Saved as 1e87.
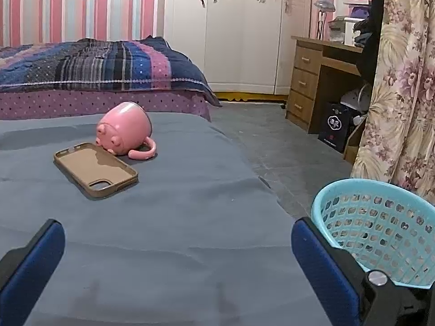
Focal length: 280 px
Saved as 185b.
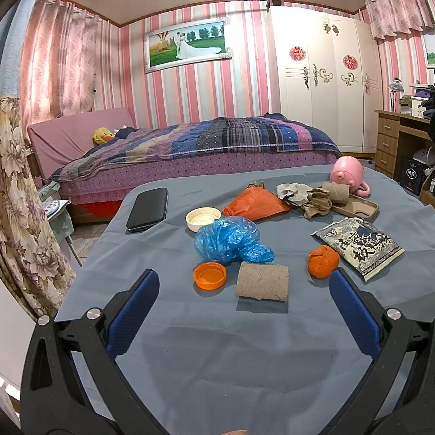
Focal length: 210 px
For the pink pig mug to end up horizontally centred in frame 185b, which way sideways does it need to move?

left

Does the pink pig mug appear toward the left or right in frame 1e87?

left

